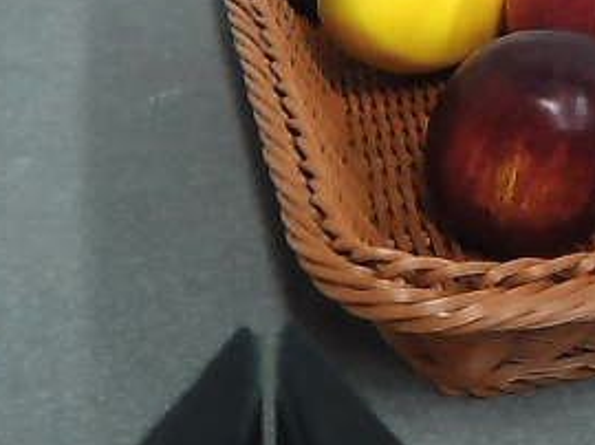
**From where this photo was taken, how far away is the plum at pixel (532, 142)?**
approx. 268 millimetres

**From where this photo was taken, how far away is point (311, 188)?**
approx. 243 millimetres

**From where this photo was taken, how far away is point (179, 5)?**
approx. 462 millimetres

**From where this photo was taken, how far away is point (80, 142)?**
approx. 373 millimetres

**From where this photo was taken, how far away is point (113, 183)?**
approx. 353 millimetres

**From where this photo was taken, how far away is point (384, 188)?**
approx. 333 millimetres

